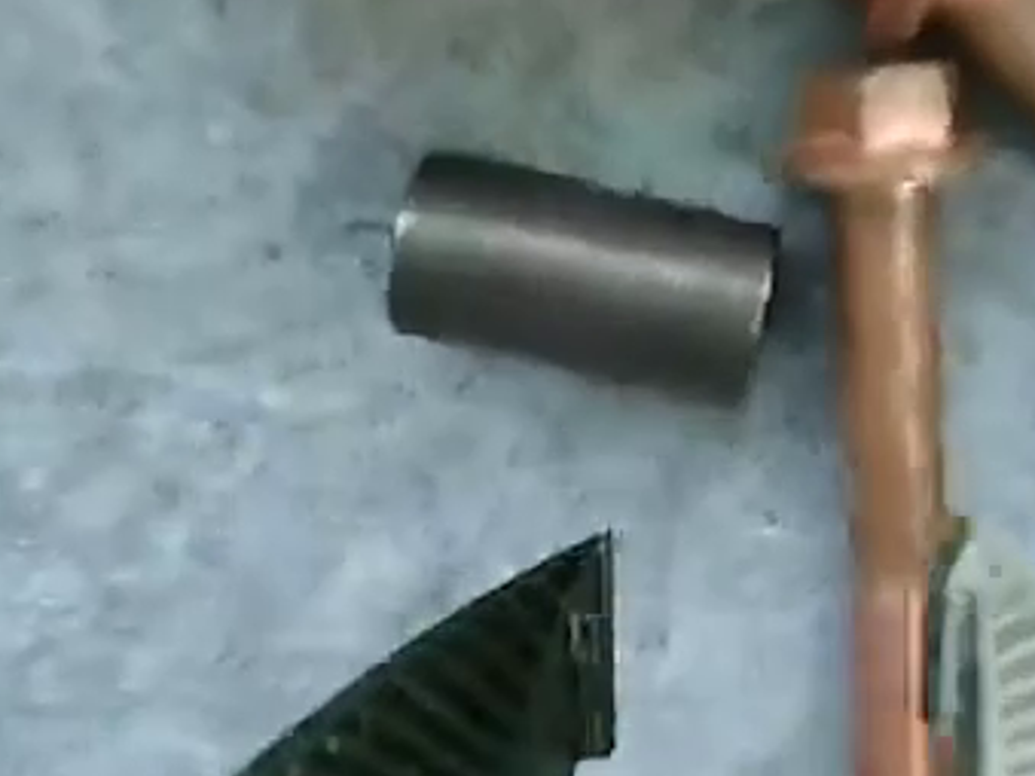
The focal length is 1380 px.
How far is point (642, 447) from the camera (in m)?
0.133
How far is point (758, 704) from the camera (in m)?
0.139
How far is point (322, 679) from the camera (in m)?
0.139
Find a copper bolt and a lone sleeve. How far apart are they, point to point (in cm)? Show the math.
Copper bolt: pixel (889, 432), depth ≈ 12.5 cm
Lone sleeve: pixel (584, 273), depth ≈ 11.7 cm
Gap across the image ≈ 3.0 cm
Depth gap = 12.5 - 11.7 = 0.8 cm
Straight-line distance = √(gap across the image² + depth gap²) = √(3.0² + 0.8²) = 3.1 cm
